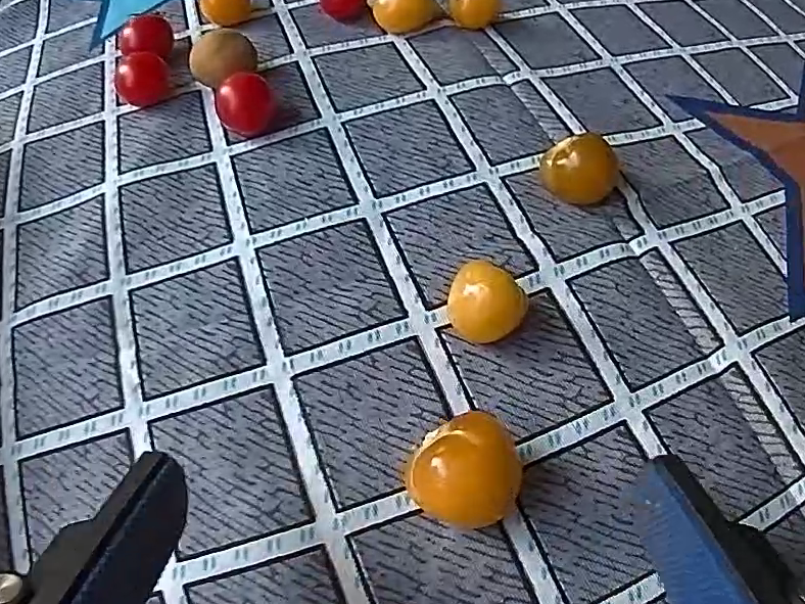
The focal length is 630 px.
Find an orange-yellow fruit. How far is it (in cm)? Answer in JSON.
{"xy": [467, 470], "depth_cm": 12.2}
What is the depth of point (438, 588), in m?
0.126
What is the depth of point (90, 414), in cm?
14.7
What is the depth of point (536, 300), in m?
0.169
